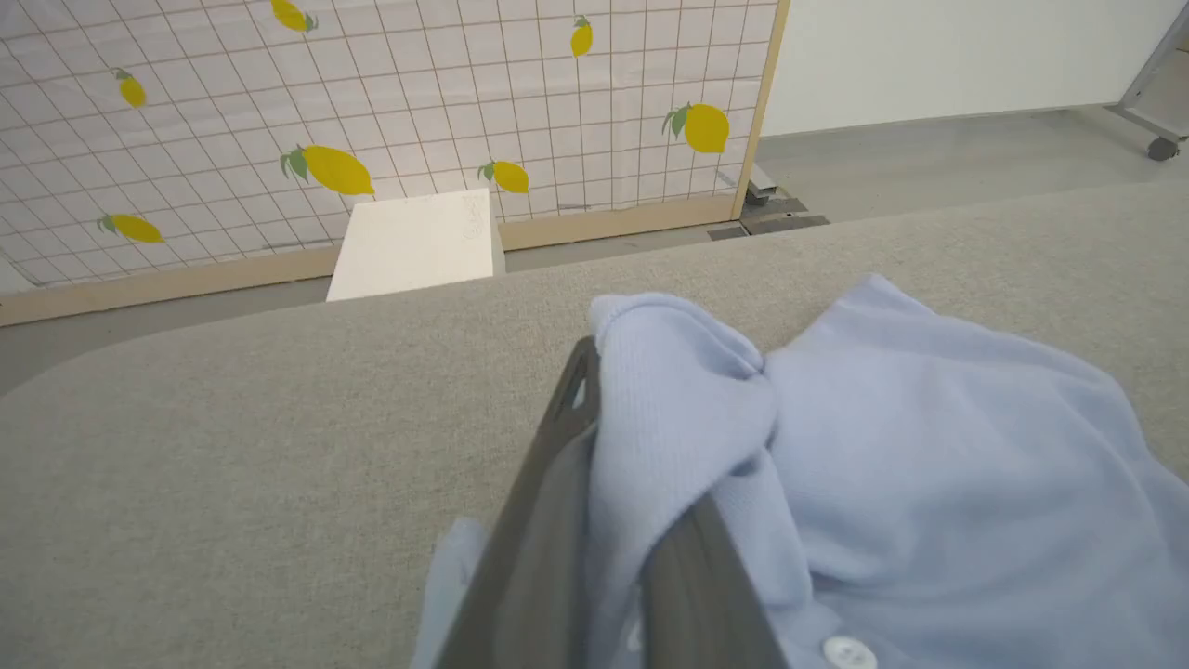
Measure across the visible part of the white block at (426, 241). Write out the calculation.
Real size: about 23.2 cm
Edges: (339, 253), (496, 232)
Size in the image = sqrt((496 - 339)^2 + (253 - 232)^2) = 158 px
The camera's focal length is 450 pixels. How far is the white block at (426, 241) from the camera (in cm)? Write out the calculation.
Distance = focal length * real size / size in the image = 450 * 23.2 / 158 = 66.1 cm
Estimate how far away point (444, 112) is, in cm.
65.5
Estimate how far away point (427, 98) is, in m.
0.635
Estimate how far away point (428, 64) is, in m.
0.604
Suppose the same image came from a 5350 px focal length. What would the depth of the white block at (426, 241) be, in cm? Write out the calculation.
Distance = focal length * real size / size in the image = 5350 * 23.2 / 158 = 785.6 cm
